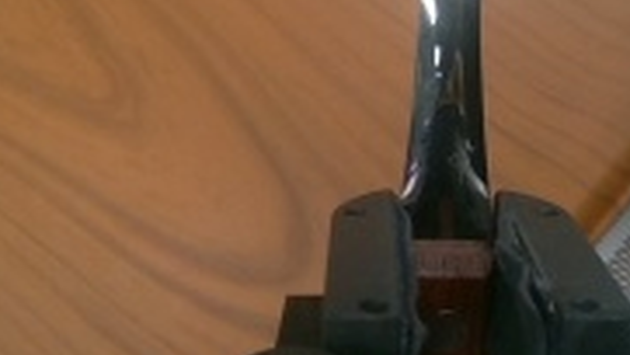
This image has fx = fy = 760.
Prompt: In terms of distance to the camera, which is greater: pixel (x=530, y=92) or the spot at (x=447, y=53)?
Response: Pixel (x=530, y=92).

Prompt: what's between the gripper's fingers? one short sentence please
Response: a shiny, dark, long thin thing that looks like a handle.

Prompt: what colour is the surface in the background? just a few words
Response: brown with darker streaks

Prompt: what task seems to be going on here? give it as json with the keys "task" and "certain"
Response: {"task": "picking up or moving a glossy handle-like object over a wood-grain surface", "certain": false}

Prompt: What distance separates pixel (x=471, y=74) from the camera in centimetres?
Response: 9.2 centimetres.

